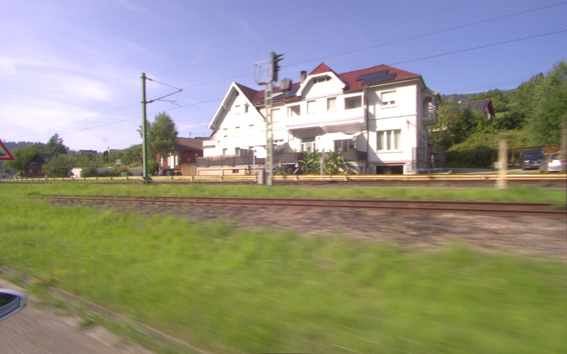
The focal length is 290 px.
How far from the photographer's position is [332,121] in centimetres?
2964

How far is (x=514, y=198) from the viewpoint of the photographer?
7723mm

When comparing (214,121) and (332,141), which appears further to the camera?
(214,121)

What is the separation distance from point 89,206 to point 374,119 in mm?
24905

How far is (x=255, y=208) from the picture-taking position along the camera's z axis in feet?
26.2

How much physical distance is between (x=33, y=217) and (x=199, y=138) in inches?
2163

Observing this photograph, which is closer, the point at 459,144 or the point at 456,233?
the point at 456,233

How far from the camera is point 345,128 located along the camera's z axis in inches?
1182

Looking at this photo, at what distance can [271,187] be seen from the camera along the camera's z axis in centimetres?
1331

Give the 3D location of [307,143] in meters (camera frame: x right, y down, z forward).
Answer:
(2.64, -4.16, 32.50)

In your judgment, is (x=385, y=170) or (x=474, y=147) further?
(x=474, y=147)

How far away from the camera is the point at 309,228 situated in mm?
6100

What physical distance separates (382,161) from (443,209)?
2309 centimetres

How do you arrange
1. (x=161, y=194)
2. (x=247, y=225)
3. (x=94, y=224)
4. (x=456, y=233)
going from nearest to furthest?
1. (x=456, y=233)
2. (x=247, y=225)
3. (x=94, y=224)
4. (x=161, y=194)

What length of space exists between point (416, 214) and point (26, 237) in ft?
28.8

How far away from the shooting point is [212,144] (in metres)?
41.4

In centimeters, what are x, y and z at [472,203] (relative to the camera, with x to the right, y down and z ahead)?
(458, 50, 703)

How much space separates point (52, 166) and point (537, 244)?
89.5 m

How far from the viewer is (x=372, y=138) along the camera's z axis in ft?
93.7

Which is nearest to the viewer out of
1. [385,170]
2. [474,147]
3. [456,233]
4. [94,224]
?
[456,233]

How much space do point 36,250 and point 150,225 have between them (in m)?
2.52

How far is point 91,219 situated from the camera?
29.8ft

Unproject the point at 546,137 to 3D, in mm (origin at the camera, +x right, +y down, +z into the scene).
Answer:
(28698, -4788, 31690)
